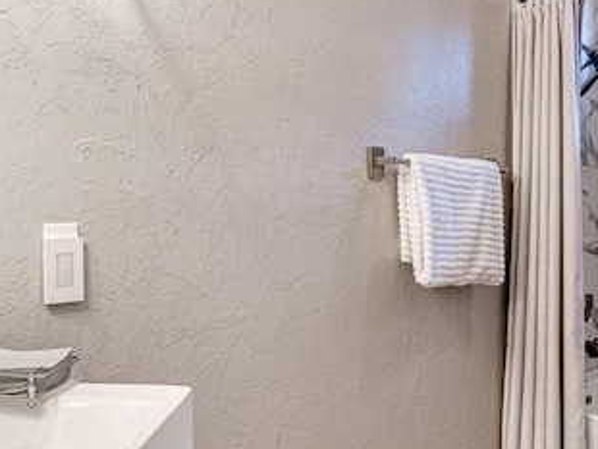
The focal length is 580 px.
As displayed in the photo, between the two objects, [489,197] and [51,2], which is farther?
[489,197]

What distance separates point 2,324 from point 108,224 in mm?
281

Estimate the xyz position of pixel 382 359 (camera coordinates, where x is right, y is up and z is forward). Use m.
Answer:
(0.23, -0.39, 1.72)

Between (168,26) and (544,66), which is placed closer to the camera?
(168,26)

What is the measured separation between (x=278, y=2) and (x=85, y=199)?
0.71 meters

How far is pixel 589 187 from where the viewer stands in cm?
258

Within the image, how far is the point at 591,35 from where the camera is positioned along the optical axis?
2631 mm

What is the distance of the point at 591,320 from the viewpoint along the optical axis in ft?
8.13

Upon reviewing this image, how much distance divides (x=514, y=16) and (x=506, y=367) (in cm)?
124

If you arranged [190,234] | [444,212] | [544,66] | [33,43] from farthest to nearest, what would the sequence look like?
[544,66] > [444,212] > [190,234] > [33,43]

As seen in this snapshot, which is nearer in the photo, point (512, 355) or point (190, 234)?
point (190, 234)

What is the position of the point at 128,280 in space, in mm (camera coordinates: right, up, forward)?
(-368, -118, 1213)

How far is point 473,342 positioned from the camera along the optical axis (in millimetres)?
2021

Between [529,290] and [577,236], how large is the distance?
234mm

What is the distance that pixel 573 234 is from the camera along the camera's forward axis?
195 cm

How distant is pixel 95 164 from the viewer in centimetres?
116

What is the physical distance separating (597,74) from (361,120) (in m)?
1.19

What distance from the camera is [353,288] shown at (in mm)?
1636

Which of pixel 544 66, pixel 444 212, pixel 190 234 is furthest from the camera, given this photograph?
pixel 544 66

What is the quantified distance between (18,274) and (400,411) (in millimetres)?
1188

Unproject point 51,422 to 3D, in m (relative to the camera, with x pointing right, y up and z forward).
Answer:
(-0.40, -0.32, 0.90)

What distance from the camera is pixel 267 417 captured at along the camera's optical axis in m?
1.46

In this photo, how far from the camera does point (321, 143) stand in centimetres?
155
